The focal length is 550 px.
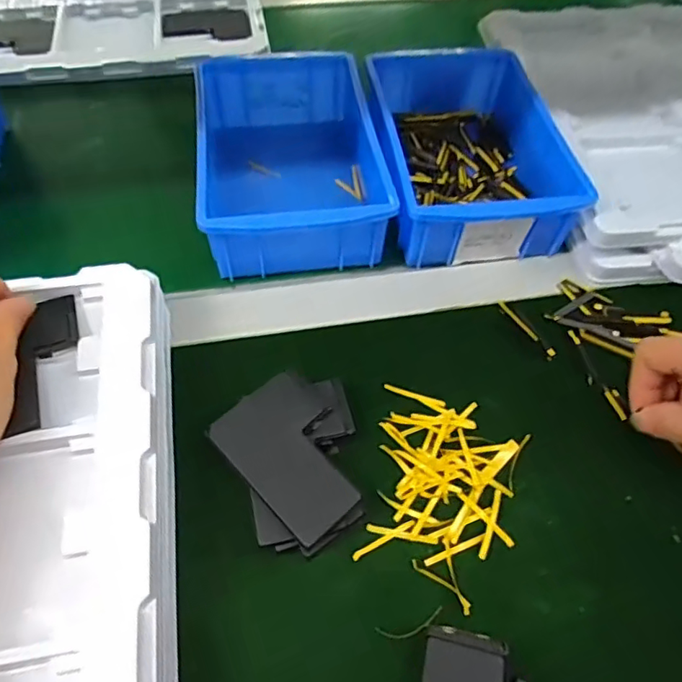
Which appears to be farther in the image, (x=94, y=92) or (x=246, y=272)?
(x=94, y=92)

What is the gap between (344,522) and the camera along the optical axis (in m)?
0.298

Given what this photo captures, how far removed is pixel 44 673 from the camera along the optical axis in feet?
0.756

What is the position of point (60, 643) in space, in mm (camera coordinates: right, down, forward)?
(-121, 130, 237)

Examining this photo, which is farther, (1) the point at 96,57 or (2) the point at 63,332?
(1) the point at 96,57

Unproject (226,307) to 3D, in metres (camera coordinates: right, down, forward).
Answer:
(-0.083, -0.024, 0.395)

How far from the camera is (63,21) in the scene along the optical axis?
1.911ft

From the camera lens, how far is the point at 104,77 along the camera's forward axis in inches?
20.91

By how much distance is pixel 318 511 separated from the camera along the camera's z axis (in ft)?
0.949

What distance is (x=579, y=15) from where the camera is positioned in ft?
1.822

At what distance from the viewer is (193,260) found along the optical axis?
46.3cm

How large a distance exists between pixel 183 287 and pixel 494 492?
295 mm

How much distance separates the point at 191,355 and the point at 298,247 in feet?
0.381

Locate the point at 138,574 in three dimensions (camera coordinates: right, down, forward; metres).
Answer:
(-0.092, 0.106, 0.248)

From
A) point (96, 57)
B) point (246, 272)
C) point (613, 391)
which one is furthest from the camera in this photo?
point (96, 57)

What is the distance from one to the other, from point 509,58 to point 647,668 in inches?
18.31

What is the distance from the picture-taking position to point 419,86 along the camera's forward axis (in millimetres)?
501

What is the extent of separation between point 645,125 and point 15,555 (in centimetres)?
58.4

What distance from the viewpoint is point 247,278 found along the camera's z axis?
0.407 m

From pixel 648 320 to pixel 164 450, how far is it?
1.103 ft

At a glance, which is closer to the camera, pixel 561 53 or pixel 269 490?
pixel 269 490

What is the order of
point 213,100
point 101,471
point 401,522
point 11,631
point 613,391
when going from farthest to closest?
point 213,100, point 613,391, point 401,522, point 101,471, point 11,631

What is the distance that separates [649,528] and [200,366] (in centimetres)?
31.3
